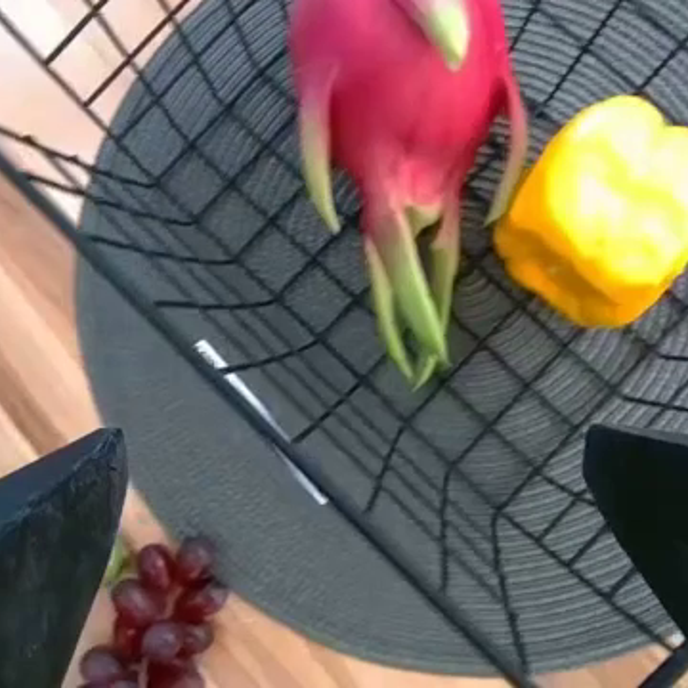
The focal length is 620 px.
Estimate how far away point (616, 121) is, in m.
0.23
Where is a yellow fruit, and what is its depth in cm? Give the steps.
Position in the image: (616, 199)
Endpoints: (539, 158), (687, 263)
Apparent size = sqrt((687 - 539)**2 + (263 - 158)**2) = 181 px
Physical size ~ 6.7 cm
Distance from the camera = focal length * physical size / apparent size = 620 * 6.7 / 181 = 23.0 cm
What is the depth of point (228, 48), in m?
0.32
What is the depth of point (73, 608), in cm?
8.4
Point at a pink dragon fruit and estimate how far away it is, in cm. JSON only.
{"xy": [406, 96], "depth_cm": 22.8}
